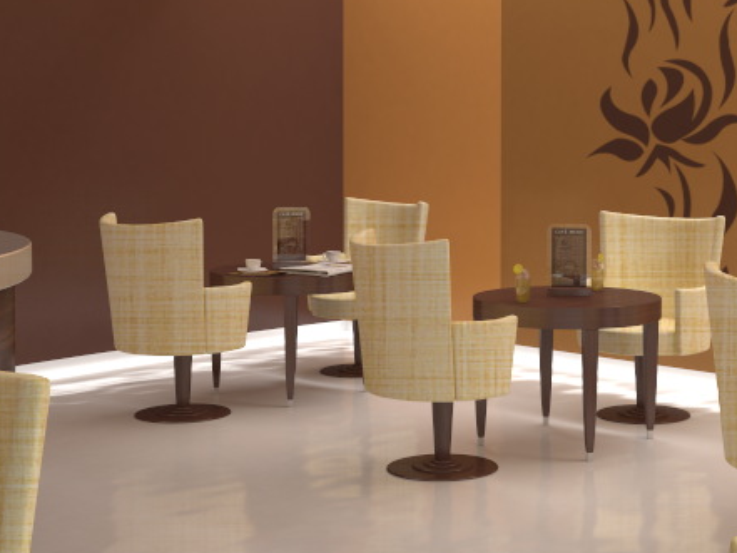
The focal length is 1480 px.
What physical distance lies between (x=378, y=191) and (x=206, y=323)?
294 cm

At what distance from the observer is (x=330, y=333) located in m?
10.5

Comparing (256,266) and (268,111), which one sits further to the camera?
(268,111)

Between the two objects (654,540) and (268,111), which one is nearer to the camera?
(654,540)

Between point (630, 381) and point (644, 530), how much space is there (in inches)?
122

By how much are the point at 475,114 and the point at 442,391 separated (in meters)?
3.62

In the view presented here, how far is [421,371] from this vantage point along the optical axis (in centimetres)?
607

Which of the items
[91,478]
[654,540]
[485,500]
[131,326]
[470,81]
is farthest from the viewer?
[470,81]

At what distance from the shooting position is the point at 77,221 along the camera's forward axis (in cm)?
894

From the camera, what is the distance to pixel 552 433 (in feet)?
23.3

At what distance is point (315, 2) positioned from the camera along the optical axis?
1007 centimetres

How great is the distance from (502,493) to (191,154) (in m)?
4.21

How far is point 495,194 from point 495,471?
126 inches

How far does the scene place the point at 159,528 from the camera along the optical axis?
5.61 meters

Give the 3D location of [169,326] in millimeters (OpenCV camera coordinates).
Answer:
(-949, 235, 7353)

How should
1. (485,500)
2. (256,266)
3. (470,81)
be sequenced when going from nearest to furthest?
1. (485,500)
2. (256,266)
3. (470,81)

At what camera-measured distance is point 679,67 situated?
26.6 feet

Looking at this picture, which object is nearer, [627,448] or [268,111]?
[627,448]

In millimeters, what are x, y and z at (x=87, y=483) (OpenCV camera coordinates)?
(-1136, 840, 6324)

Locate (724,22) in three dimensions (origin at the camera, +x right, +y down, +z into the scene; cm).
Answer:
(193, -138, 786)

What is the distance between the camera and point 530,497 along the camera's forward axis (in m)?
5.93

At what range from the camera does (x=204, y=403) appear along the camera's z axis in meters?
8.02

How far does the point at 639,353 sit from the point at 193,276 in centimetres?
219
